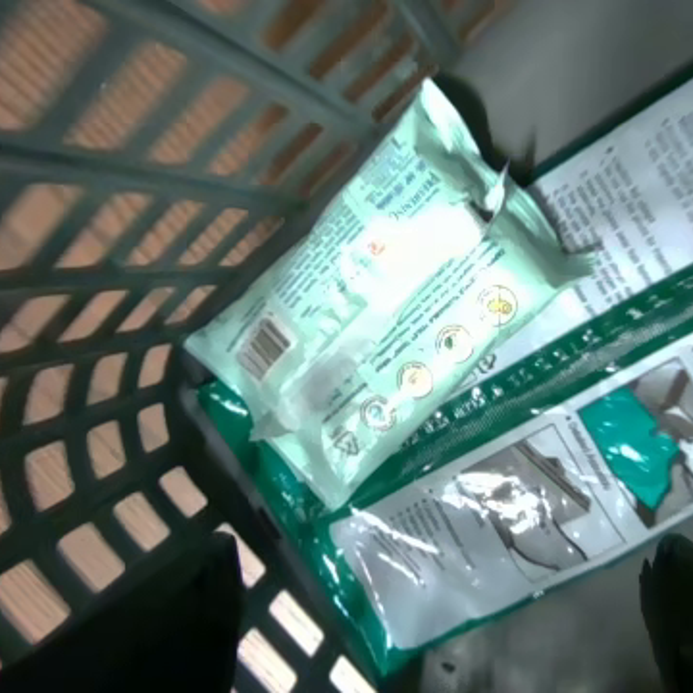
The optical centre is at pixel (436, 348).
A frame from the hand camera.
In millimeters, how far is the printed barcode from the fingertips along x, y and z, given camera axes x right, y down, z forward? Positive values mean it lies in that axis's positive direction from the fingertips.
(-59, -34, 130)
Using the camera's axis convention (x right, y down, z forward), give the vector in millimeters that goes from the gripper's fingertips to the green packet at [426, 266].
(-2, -60, 108)
